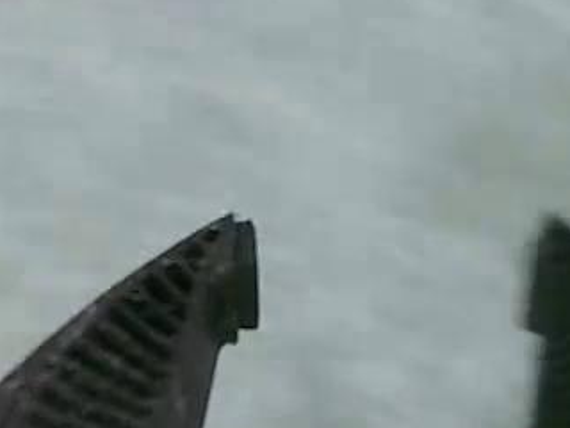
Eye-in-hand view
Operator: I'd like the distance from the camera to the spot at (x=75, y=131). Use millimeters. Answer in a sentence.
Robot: The camera is separated from the spot at (x=75, y=131) by 194 mm.
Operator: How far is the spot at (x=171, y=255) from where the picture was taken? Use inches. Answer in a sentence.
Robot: The spot at (x=171, y=255) appears at a camera distance of 4.6 in.
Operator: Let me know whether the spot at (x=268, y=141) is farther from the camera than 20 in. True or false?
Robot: False
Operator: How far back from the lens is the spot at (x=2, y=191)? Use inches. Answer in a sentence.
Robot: The depth of the spot at (x=2, y=191) is 7.7 in.
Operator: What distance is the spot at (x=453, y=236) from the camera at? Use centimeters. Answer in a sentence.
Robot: Relative to the camera, the spot at (x=453, y=236) sits at a depth of 20.2 cm.
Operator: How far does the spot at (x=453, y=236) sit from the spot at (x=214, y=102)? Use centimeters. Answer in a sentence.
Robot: The actual distance between the spot at (x=214, y=102) and the spot at (x=453, y=236) is close to 6.8 cm.
